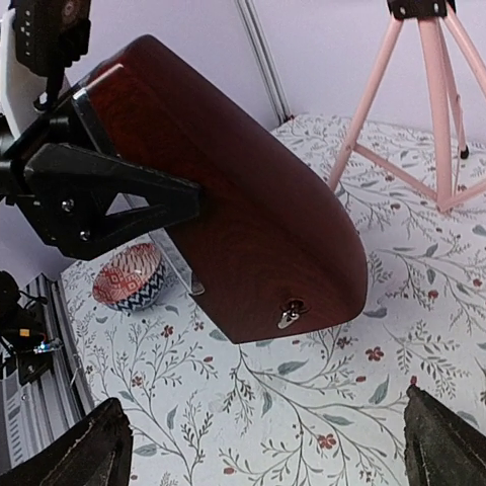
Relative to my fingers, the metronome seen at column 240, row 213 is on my left.
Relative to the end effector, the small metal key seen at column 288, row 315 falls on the right.
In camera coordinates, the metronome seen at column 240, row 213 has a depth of 16.5 cm.
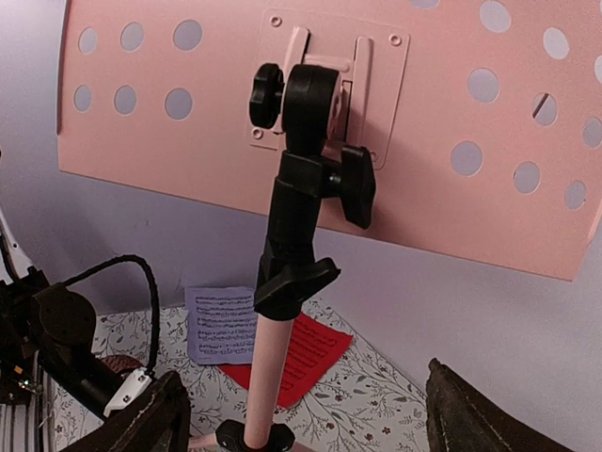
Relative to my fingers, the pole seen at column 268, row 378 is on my left.
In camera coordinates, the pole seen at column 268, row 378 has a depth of 17.1 cm.
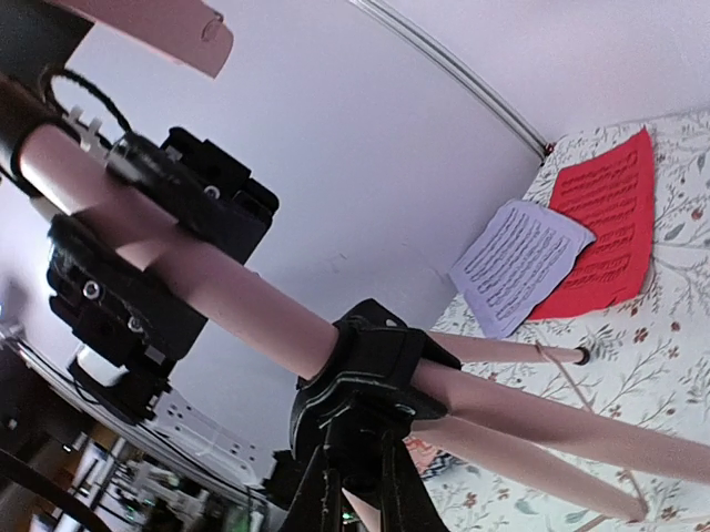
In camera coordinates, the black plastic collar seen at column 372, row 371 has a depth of 9.3 cm.
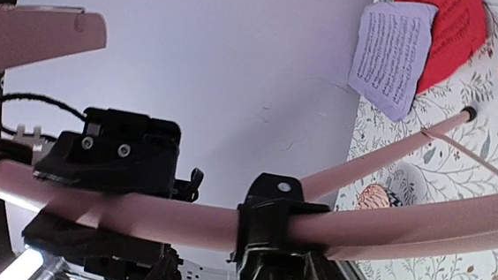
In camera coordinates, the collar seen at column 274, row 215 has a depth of 9.7 cm.
